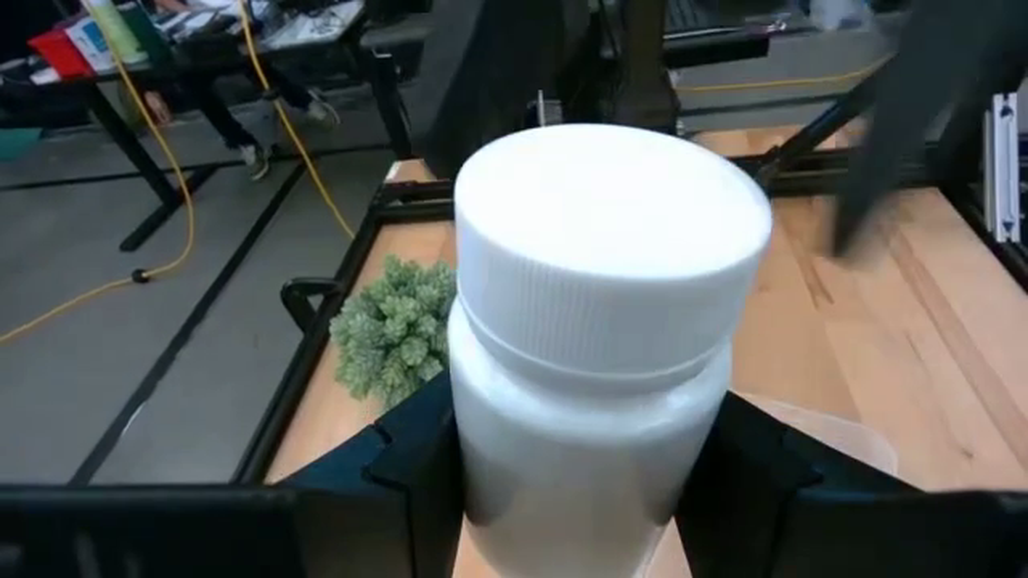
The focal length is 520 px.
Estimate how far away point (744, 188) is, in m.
0.064
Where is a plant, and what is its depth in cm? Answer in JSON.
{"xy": [391, 320], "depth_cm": 41.4}
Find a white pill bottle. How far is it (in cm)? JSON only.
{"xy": [615, 219], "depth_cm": 5.9}
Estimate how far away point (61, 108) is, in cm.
374.6
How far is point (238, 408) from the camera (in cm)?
167.5
